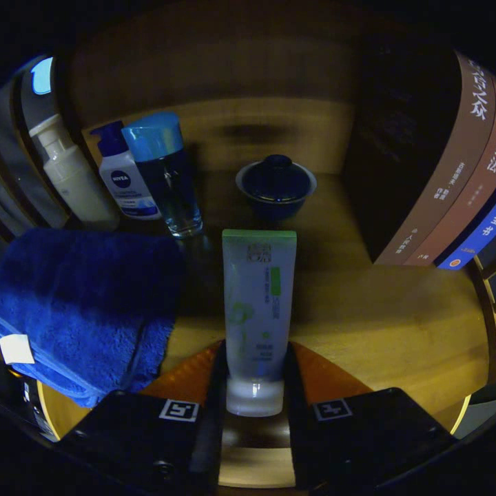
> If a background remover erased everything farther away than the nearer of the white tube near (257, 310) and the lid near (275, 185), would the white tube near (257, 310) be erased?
no
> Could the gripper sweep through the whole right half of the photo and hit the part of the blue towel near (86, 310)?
no
